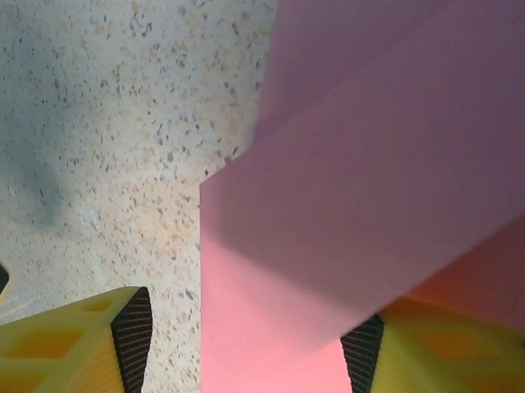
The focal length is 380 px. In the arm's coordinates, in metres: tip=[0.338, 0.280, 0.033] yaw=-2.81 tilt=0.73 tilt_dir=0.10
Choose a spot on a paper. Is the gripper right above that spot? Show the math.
Paper: pixel (345, 219)
Going straight down, the gripper lands at: (301, 263)
Offset right in the picture ≈ 0.019 m
Offset up in the picture ≈ 0.025 m
Picture right, in the arm's axes = (cos(yaw), sin(yaw)) = (cos(-2.81), sin(-2.81)) = (-0.946, -0.326)
Picture up, in the arm's axes = (-sin(yaw), cos(yaw)) = (0.326, -0.946)
Move = offset right × picture right + offset up × picture up = 0.019 × (-0.946, -0.326) + 0.025 × (0.326, -0.946) = (-0.010, -0.030) m
Target = tip + move = (0.338, 0.280) + (-0.010, -0.030) = (0.328, 0.250) m
Length of the move = √((-0.010)² + (-0.030)²) = 0.032 m
Lined up (within 0.02 m)? 0.032 ≥ 0.02, so no
